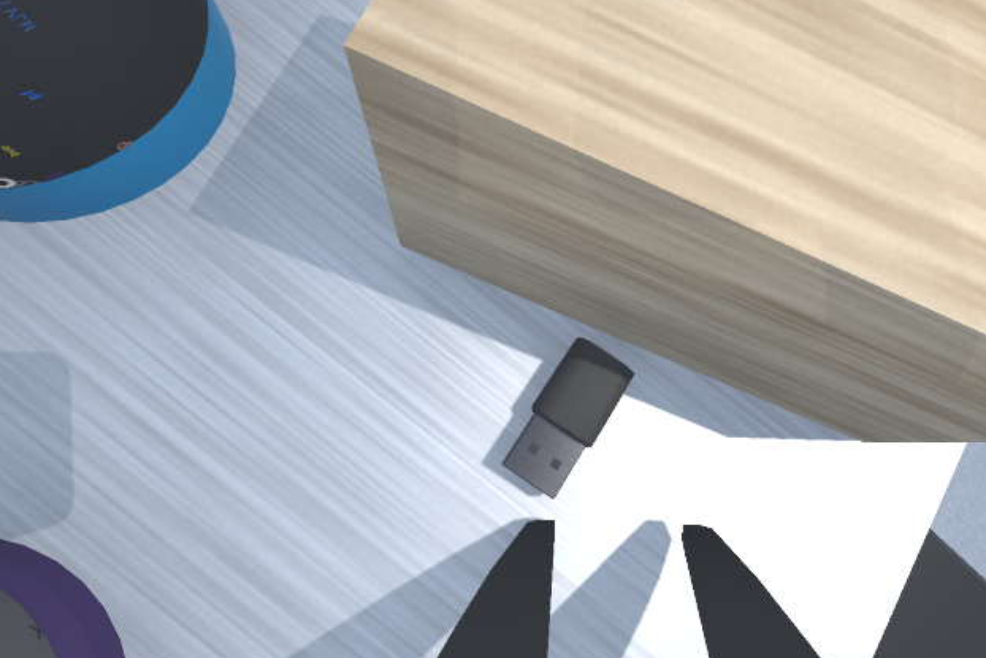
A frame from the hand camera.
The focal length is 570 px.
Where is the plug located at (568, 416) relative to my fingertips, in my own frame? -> left 10 millimetres / up 22 millimetres / forward 6 millimetres
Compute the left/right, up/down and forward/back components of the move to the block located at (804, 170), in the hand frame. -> right 19 millimetres / up 72 millimetres / back 24 millimetres
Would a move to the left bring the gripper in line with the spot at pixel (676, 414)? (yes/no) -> no
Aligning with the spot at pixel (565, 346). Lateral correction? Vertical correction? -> left 11 millimetres / up 29 millimetres
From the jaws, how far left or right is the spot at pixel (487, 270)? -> left 27 millimetres
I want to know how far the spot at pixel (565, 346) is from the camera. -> 125 millimetres
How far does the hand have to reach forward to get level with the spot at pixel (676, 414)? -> 19 millimetres
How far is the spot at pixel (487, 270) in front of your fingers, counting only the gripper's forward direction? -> 19 millimetres
